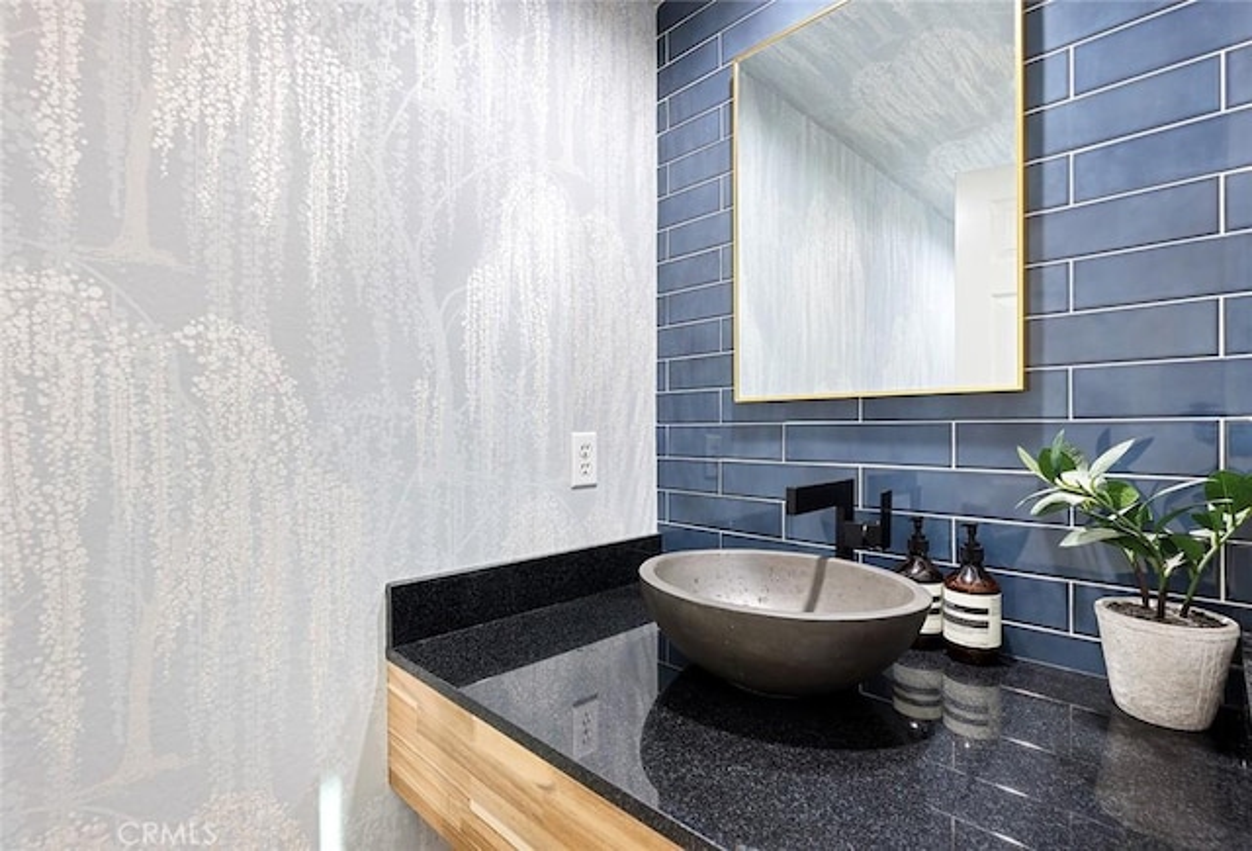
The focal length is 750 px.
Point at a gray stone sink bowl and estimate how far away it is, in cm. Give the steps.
Location: (783, 617)
Edges: (644, 601), (918, 630)
Span in pixels = √((918 − 644)² + (630 − 601)²) = 276 px
True span ≈ 33.7 cm
Distance from the camera = focal length × true span ÷ span in pixels = 750 × 33.7 ÷ 276 = 91.6 cm
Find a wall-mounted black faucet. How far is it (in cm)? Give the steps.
Location: (846, 515)
Edges: (789, 488), (891, 538)
Span in pixels = √((891 − 789)² + (538 − 488)²) = 114 px
True span ≈ 17.1 cm
Distance from the camera = focal length × true span ÷ span in pixels = 750 × 17.1 ÷ 114 = 112.5 cm
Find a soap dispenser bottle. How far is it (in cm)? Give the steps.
Location: (971, 607)
Edges: (969, 523), (973, 664)
Span in pixels = √((973 − 969)² + (664 − 523)²) = 141 px
True span ≈ 19.3 cm
Distance from the camera = focal length × true span ÷ span in pixels = 750 × 19.3 ÷ 141 = 102.7 cm
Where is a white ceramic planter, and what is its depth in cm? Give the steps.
Location: (1166, 666)
Edges: (1100, 634), (1221, 693)
Span in pixels = √((1221 − 1100)² + (693 − 634)²) = 135 px
True span ≈ 15.1 cm
Distance from the camera = focal length × true span ÷ span in pixels = 750 × 15.1 ÷ 135 = 83.9 cm
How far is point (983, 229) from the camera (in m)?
1.077
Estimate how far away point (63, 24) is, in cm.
86.3
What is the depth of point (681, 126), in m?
1.488
